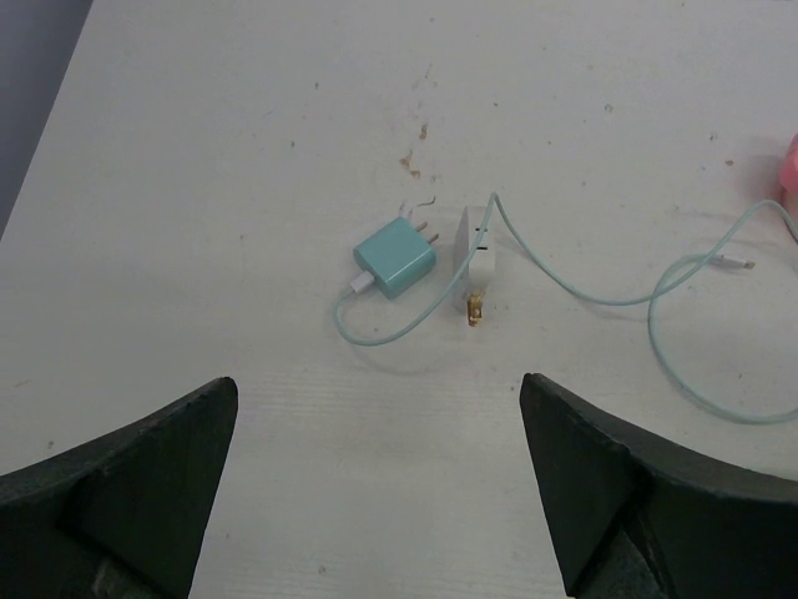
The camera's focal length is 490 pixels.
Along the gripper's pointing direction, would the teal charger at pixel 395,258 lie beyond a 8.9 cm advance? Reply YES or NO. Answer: YES
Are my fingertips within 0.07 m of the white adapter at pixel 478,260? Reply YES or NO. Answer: NO
